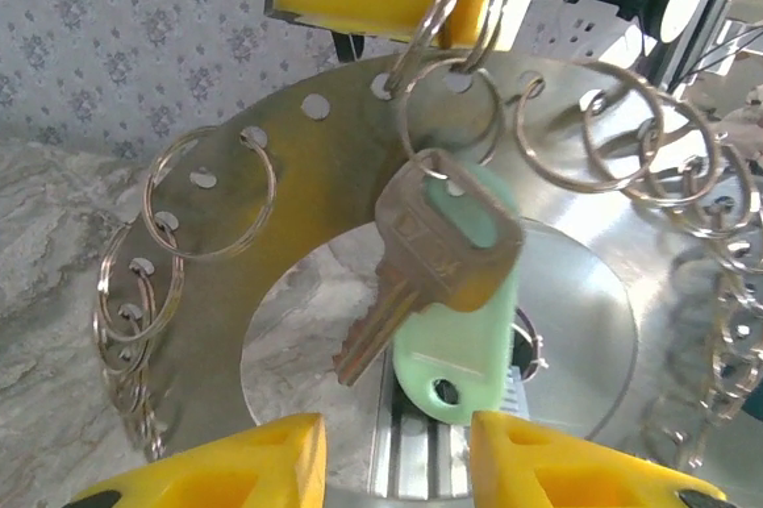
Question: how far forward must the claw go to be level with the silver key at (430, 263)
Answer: 1.6 cm from the fingertips.

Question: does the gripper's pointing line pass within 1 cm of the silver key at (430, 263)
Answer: no

